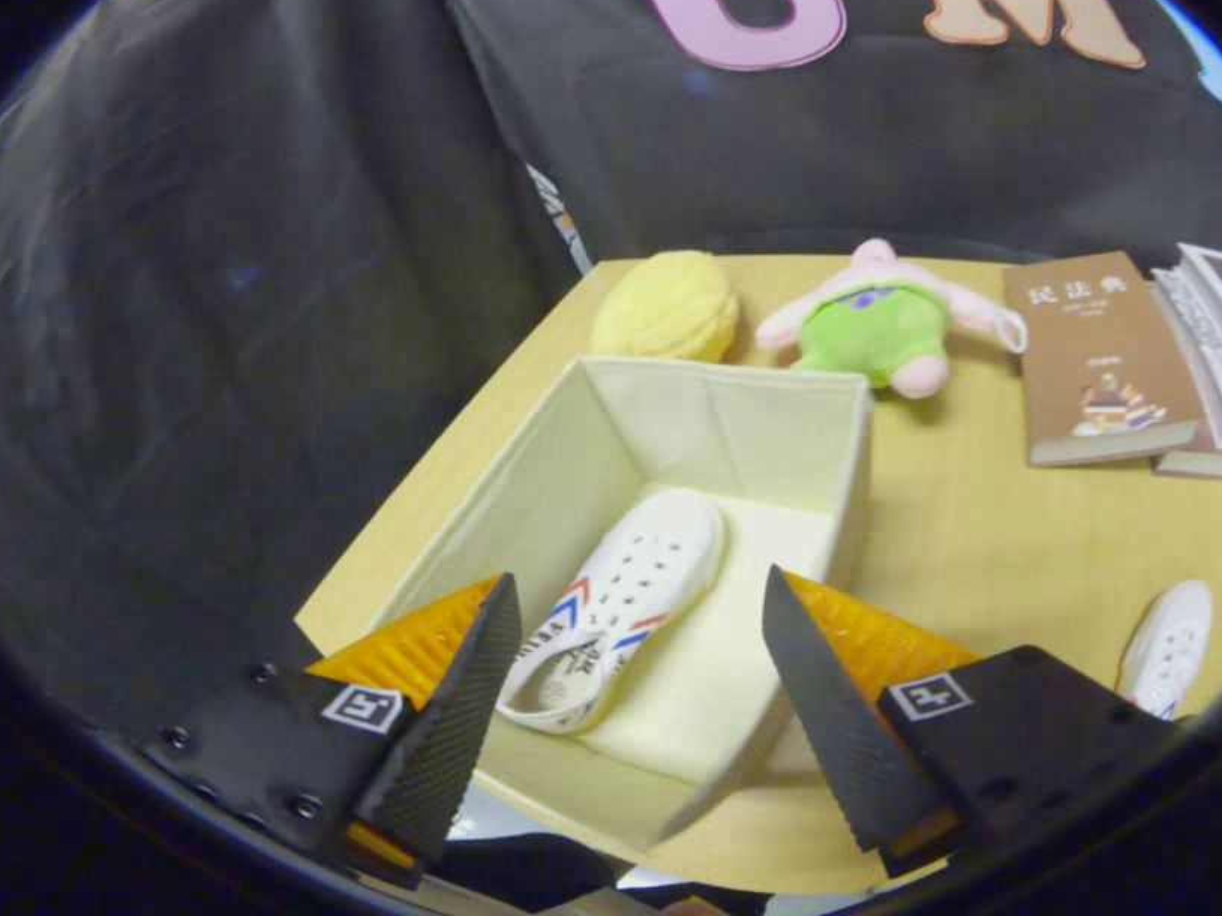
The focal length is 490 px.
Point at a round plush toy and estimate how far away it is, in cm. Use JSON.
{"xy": [666, 306], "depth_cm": 50.6}
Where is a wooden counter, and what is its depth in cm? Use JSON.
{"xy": [994, 541], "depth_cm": 28.6}
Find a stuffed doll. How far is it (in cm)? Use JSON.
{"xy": [882, 323], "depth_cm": 36.5}
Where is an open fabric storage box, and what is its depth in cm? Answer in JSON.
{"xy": [724, 435], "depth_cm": 32.3}
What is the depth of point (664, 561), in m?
0.326
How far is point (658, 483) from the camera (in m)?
0.413
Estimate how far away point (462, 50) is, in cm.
61.3
